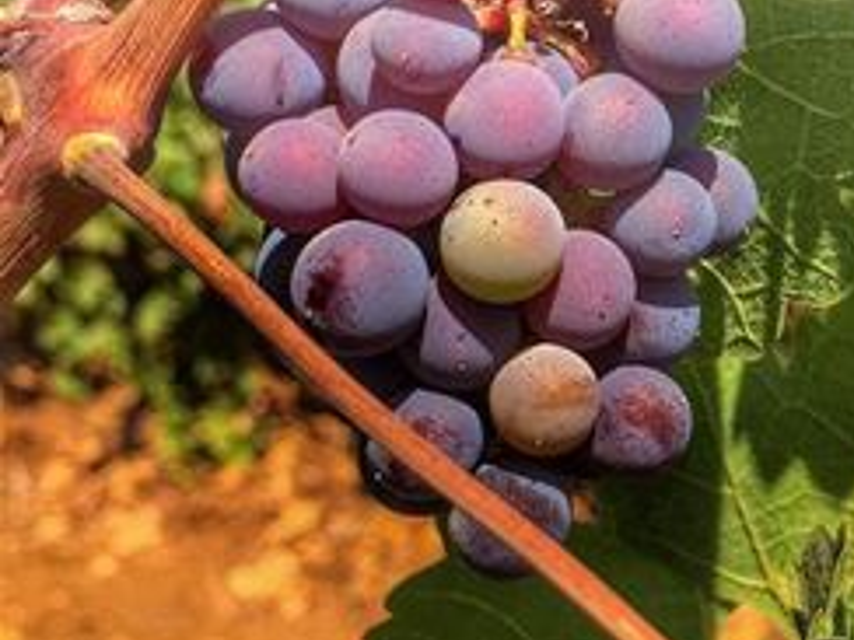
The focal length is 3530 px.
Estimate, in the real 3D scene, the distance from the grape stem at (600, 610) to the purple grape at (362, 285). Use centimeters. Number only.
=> 5.3
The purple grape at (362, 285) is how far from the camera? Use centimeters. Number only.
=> 37.9
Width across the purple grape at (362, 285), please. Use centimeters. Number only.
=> 1.4
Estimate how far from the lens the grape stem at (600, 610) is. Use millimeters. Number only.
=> 346
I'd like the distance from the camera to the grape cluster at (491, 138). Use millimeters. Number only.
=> 376
